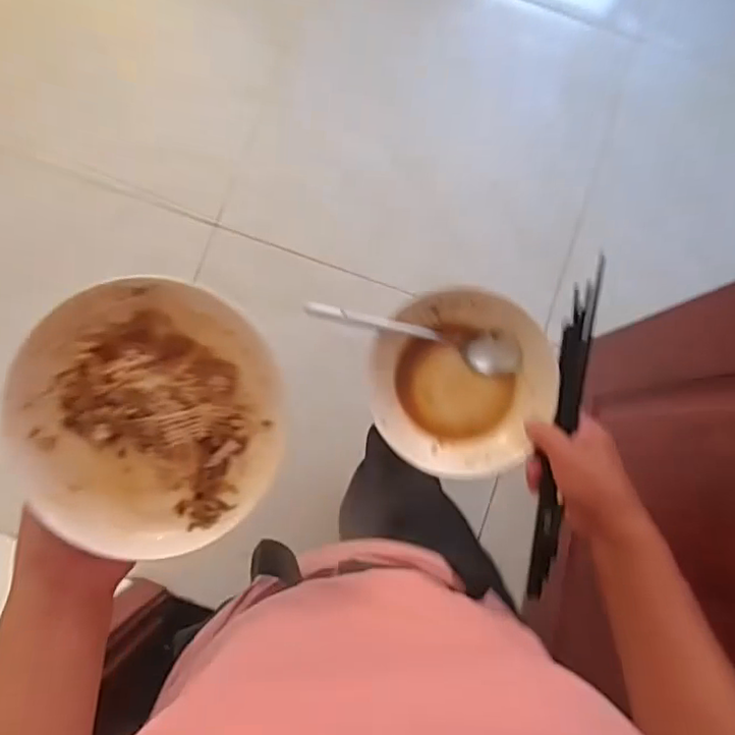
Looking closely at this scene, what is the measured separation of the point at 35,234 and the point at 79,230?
106 millimetres

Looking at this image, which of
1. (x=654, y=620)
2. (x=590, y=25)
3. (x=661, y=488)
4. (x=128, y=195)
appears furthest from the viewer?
(x=128, y=195)

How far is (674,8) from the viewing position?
1733 mm

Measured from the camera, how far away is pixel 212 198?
171.2 cm

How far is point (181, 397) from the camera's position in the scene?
386 mm

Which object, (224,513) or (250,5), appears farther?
(250,5)

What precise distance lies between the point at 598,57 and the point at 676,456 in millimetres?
1103

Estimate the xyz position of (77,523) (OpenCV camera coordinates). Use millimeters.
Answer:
(-182, 98, 389)

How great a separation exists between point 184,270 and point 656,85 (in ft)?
4.29

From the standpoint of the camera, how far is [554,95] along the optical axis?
5.030 ft

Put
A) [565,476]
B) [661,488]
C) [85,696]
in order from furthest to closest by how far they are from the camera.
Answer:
[661,488] > [565,476] > [85,696]

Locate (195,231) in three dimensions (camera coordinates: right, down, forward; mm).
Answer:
(-480, -380, 1729)

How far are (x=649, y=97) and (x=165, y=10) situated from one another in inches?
50.49

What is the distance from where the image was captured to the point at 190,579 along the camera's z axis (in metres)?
1.43

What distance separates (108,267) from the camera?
1.64m

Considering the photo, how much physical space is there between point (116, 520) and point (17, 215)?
1.42 metres

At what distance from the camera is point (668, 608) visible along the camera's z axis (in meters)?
0.44

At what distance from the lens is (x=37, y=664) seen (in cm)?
37.6

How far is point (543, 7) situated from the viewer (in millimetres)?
1541

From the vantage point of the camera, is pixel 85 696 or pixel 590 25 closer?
pixel 85 696

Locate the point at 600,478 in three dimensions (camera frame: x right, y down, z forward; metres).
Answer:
(0.185, 0.089, 0.492)

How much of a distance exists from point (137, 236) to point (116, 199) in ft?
0.36
